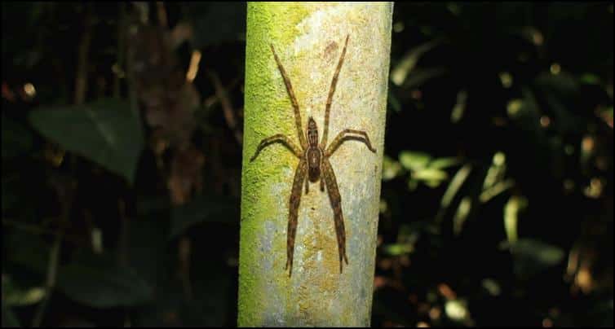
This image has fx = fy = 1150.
the brown spider at (x=313, y=163) to the dark leaf at (x=95, y=133) straight line: 36.3 cm
physical length of the brown spider at (x=313, y=163): 7.9 cm
the brown spider at (x=313, y=163) camera distance: 38.5 cm
the brown spider at (x=313, y=163) width estimate: 4.2 cm
the dark leaf at (x=95, y=133) depth estimate: 72.2 cm
